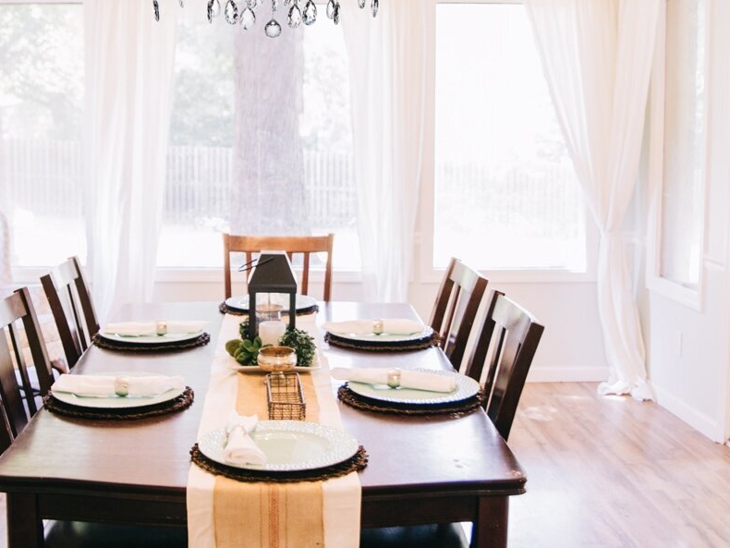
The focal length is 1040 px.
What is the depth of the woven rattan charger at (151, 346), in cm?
318.2
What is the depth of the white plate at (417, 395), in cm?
254.5
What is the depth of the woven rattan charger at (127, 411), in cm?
243.9
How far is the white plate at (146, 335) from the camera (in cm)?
323.6
